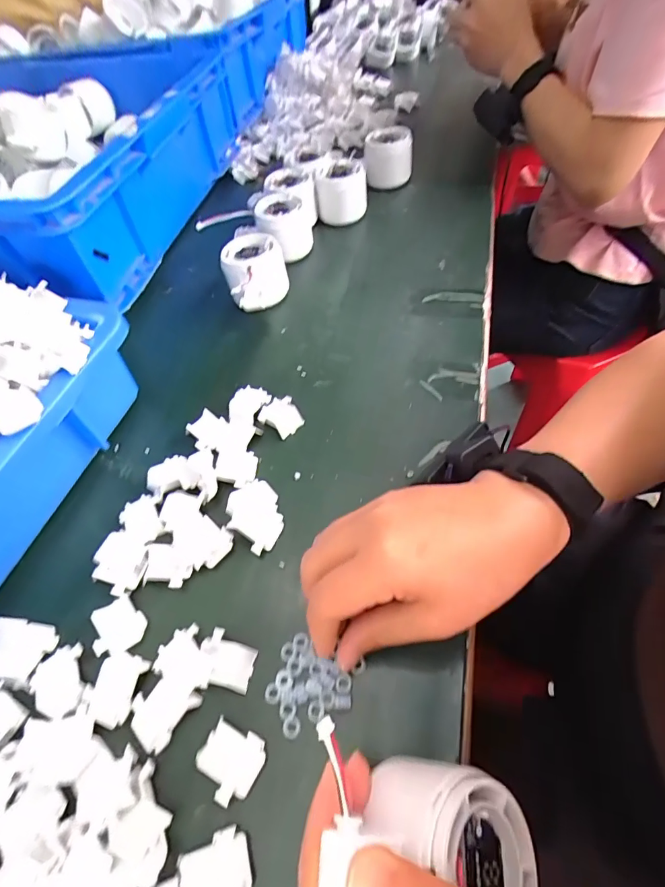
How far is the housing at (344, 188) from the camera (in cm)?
52.9
